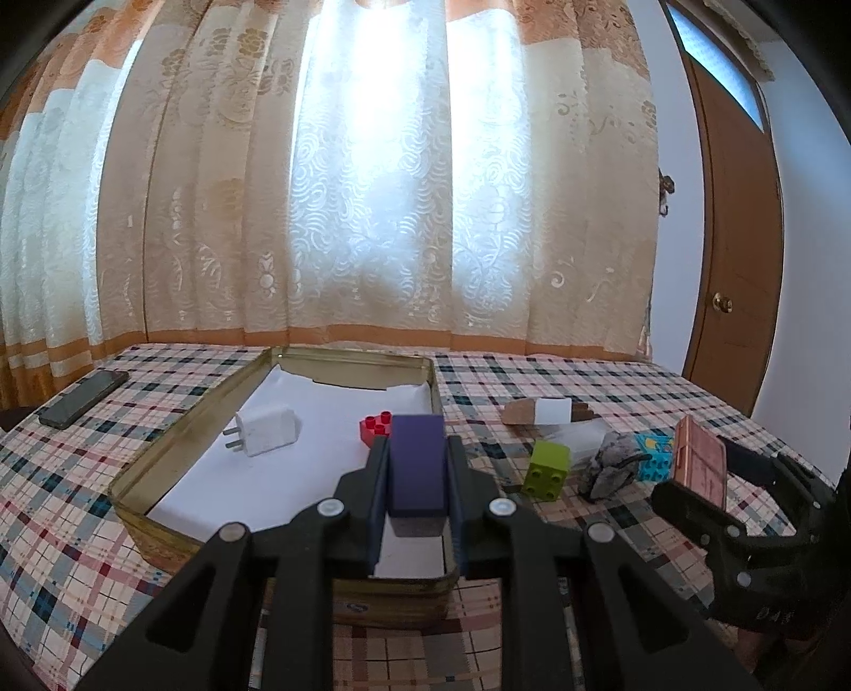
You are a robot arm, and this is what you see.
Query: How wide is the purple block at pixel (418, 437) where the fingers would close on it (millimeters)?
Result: 17 millimeters
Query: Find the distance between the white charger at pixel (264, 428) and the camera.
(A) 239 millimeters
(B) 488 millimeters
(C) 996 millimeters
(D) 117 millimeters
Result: (A)
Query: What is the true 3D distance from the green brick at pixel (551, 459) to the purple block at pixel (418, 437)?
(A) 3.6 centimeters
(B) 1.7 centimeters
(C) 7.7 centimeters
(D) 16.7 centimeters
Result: (D)
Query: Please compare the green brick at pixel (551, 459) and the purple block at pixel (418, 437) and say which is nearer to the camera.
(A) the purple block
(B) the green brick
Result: (A)
